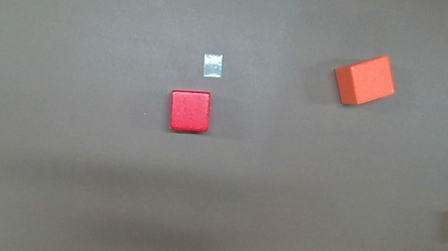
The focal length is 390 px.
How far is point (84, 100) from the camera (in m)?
0.529
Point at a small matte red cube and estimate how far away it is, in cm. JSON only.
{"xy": [190, 104], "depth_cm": 48.1}
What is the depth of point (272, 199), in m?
0.560
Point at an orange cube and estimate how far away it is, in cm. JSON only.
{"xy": [365, 81], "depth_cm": 48.1}
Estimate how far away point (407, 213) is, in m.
0.566
